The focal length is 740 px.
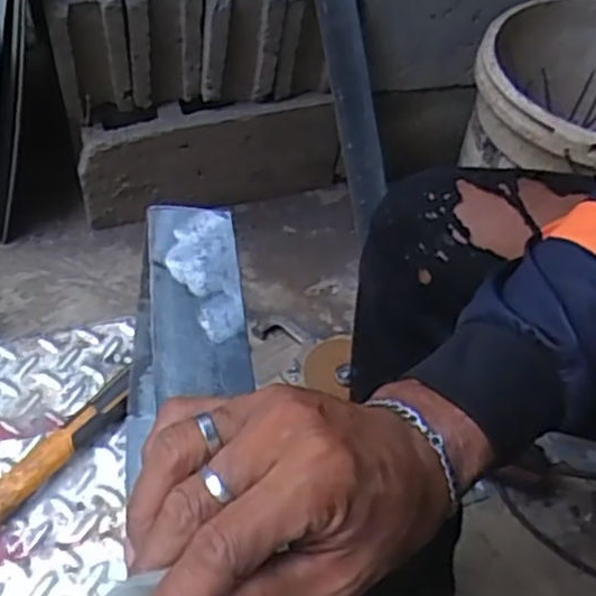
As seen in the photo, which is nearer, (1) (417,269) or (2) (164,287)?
(2) (164,287)

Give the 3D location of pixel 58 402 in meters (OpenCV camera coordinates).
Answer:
(-0.204, 0.089, 0.624)

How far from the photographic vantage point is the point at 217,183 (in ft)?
3.77

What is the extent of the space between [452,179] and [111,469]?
0.34m

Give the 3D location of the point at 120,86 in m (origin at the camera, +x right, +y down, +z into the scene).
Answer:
(-0.246, -0.293, 0.982)

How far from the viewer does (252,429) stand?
30.0 centimetres

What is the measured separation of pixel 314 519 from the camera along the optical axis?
27.6 cm

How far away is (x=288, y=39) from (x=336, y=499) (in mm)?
823

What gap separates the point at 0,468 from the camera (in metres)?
0.59

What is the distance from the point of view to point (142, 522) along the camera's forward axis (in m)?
0.30

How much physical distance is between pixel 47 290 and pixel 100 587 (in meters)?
0.60

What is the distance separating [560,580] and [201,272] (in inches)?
27.50

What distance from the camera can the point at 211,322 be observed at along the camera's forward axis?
1.235 ft

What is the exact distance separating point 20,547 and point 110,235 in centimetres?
64.5

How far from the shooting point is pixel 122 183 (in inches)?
42.03

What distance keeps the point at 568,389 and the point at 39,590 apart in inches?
15.50

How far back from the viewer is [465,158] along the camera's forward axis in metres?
1.04

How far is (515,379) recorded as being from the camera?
371 millimetres

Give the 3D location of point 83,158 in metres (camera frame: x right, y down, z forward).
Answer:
(-0.305, -0.197, 1.009)
